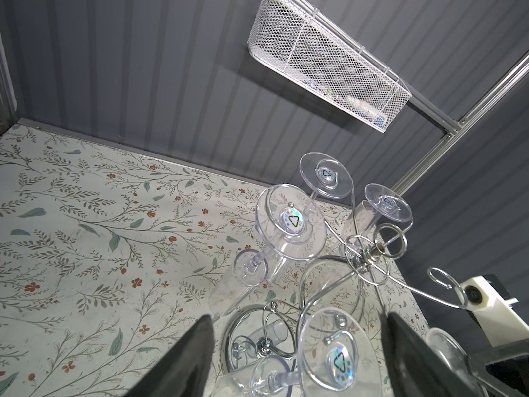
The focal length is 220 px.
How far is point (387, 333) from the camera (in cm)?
8.5
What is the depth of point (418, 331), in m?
0.684
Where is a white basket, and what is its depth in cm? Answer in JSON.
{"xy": [292, 43], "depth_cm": 41.9}
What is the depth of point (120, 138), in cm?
59.5
